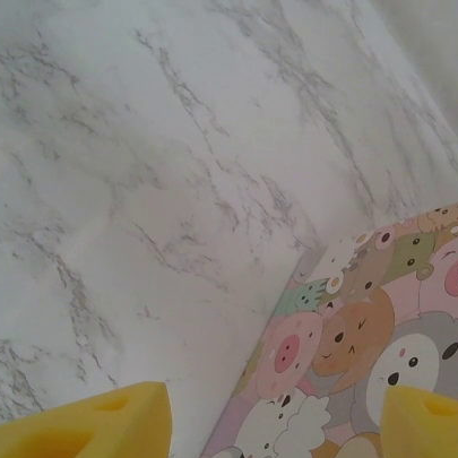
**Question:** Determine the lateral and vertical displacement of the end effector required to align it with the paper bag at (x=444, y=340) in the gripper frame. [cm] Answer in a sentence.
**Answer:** The gripper should go 7.8 cm to the right and 5.8 cm down.

